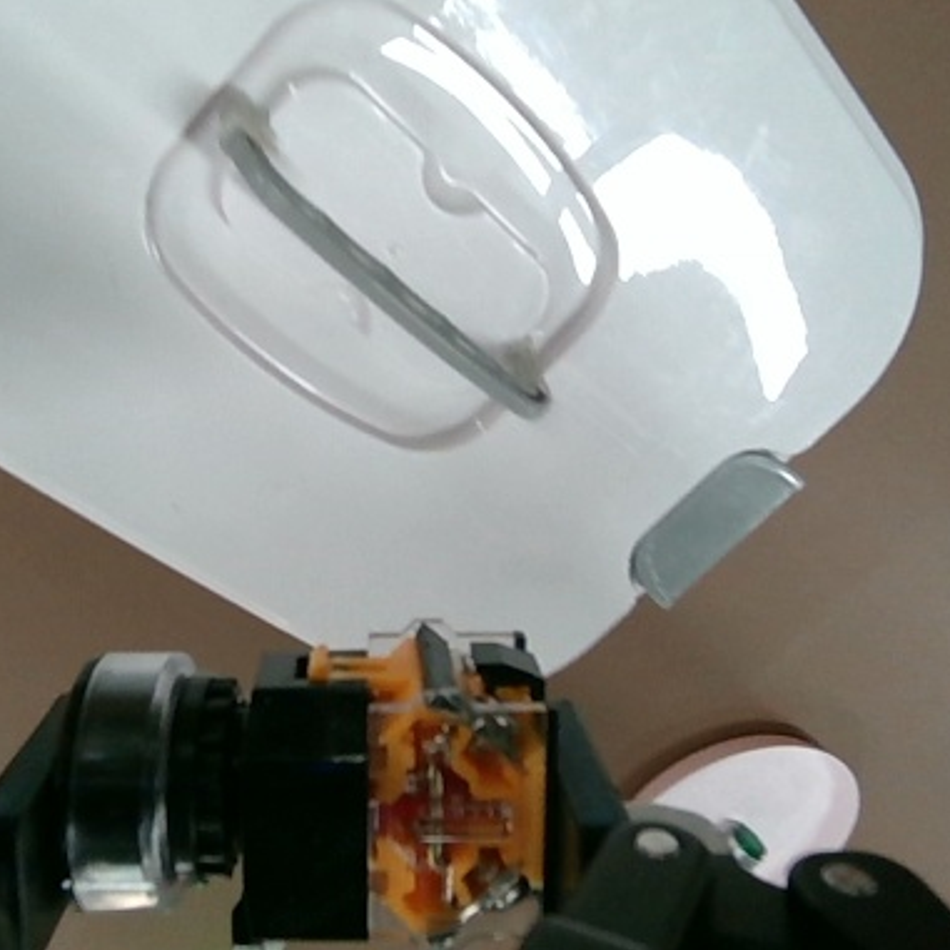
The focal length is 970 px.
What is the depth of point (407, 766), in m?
0.131
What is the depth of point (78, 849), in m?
0.128
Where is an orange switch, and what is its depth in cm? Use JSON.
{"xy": [335, 806], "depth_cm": 12.9}
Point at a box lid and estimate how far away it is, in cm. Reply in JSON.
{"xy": [71, 220], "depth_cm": 24.2}
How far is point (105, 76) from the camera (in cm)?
22.6
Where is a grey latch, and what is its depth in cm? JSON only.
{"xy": [714, 527], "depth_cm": 32.3}
